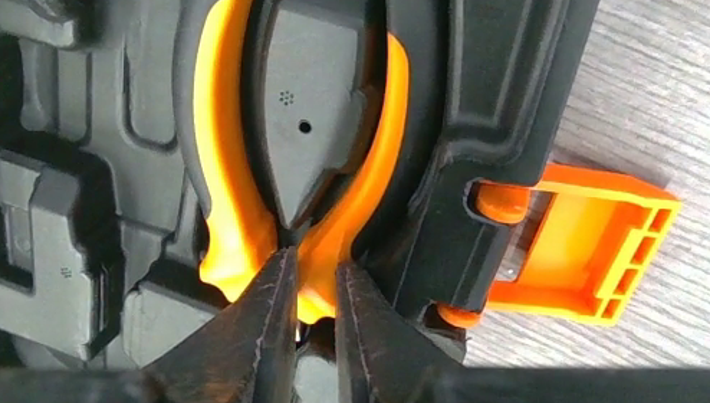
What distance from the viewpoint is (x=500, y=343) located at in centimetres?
17.4

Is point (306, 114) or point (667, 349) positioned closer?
point (306, 114)

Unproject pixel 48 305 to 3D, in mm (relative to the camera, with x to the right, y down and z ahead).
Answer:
(-92, 31, 181)

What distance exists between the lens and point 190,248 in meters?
0.18

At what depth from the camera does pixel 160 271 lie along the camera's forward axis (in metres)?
0.17

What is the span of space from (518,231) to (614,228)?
0.071ft

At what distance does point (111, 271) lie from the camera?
0.587ft

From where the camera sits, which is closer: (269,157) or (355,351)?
(355,351)

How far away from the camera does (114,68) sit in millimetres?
161

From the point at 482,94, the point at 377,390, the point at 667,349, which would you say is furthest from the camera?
the point at 667,349

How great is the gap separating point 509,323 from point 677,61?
0.08 m

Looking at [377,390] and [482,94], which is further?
[482,94]

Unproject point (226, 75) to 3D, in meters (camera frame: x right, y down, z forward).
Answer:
(-0.028, -0.027, 0.134)

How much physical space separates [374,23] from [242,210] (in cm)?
5.3

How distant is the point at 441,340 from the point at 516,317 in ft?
0.11

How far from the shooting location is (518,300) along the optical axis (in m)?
0.16

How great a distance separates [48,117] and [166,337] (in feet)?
0.24

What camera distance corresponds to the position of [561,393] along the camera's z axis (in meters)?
0.03

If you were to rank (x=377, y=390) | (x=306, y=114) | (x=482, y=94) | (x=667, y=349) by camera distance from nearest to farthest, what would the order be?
(x=377, y=390) < (x=482, y=94) < (x=306, y=114) < (x=667, y=349)

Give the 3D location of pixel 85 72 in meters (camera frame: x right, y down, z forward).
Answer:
(-0.073, -0.035, 0.165)

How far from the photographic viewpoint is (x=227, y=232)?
5.85 inches

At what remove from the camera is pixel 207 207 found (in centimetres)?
14.8
